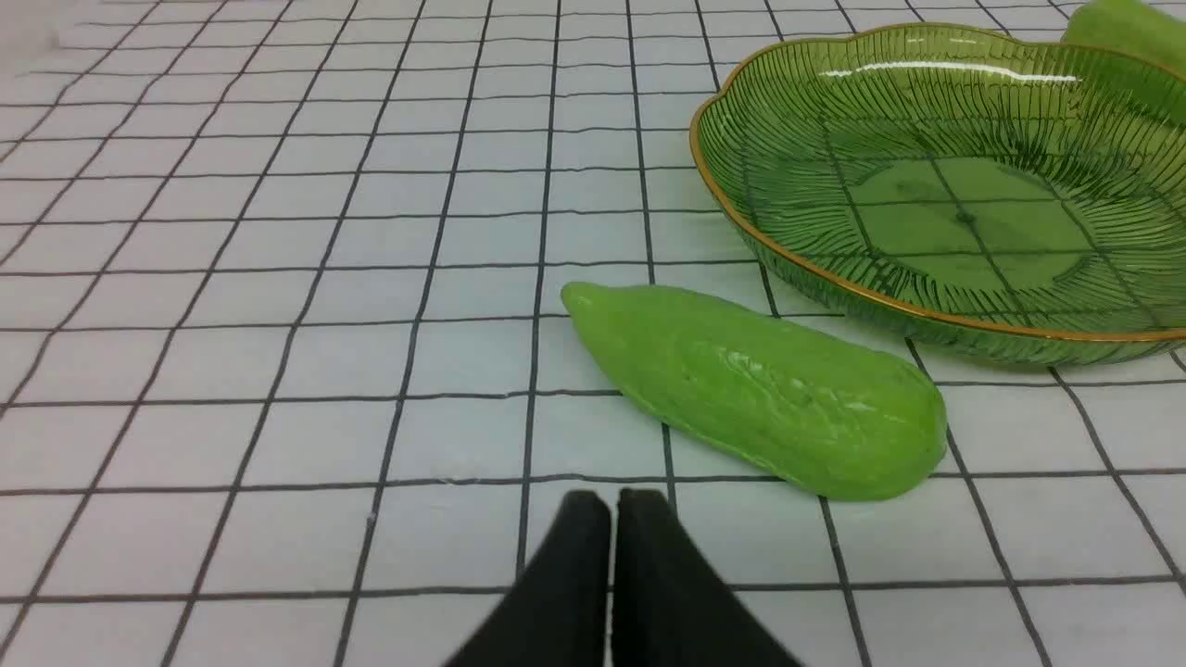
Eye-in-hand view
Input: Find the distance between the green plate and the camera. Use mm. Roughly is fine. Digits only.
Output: 391
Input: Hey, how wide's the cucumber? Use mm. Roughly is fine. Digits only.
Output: 46
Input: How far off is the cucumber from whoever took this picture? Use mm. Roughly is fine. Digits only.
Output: 249
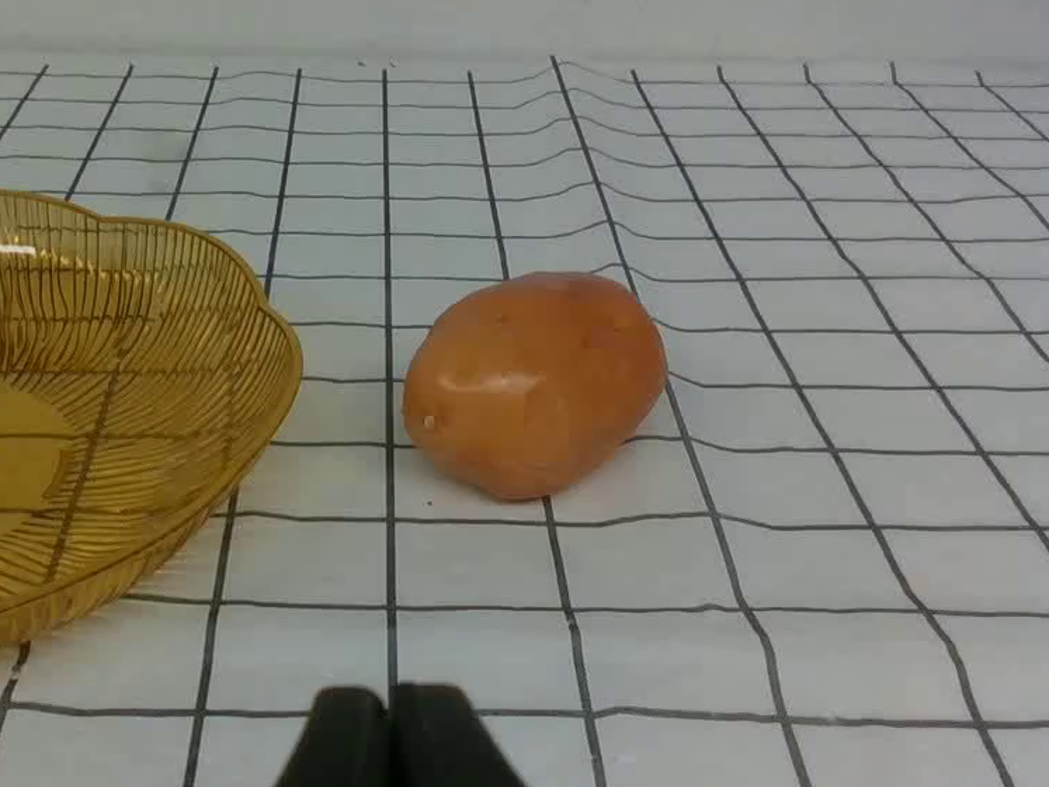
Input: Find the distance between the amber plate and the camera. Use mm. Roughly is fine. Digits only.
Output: 426
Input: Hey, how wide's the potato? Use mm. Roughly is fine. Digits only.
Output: 84
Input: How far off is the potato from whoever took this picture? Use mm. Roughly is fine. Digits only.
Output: 356
